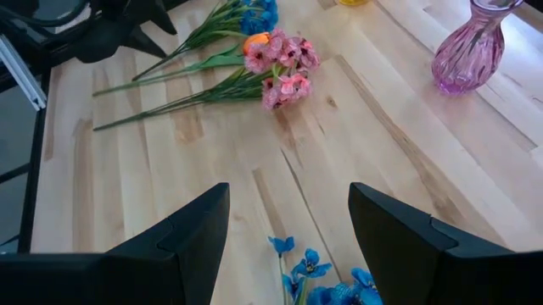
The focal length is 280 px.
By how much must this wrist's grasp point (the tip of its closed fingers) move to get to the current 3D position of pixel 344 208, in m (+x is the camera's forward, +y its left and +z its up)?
(0.180, -0.068, -0.043)

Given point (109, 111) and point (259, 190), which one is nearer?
point (259, 190)

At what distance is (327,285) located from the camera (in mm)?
260

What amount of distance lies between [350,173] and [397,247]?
235 mm

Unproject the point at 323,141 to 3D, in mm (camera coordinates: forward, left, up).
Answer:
(330, -64, 9)

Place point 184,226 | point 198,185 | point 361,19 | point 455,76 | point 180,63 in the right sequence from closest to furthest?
point 184,226, point 455,76, point 198,185, point 361,19, point 180,63

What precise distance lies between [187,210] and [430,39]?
0.40 meters

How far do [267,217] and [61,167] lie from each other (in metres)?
0.34

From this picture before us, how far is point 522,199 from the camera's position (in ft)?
0.83

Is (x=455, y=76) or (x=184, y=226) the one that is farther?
(x=455, y=76)

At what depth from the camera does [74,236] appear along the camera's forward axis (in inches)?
14.12

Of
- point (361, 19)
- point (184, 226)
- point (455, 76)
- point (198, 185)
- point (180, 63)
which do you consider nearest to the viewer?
point (184, 226)

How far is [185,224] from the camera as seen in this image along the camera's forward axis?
0.07 meters

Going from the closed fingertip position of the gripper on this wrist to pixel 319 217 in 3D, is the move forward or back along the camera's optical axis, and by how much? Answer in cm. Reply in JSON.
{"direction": "forward", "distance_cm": 18.3}

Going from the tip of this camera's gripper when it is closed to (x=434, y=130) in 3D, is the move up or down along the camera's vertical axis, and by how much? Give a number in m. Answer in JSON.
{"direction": "up", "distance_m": 0.039}

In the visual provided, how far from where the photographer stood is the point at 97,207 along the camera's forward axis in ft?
1.22

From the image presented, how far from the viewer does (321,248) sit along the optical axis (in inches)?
10.92

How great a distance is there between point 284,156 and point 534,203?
243mm

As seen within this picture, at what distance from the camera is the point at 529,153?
26.8cm

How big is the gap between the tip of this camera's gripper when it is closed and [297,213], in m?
0.20

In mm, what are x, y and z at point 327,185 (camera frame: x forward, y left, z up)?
(306, -63, -39)

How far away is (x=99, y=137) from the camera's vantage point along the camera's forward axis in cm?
43.2

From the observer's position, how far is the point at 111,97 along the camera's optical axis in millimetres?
470

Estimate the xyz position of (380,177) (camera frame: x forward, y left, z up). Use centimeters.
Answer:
(29.4, -11.8, -3.0)

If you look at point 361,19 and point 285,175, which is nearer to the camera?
point 285,175

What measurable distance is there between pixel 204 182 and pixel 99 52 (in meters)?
0.20

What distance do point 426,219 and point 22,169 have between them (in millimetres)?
578
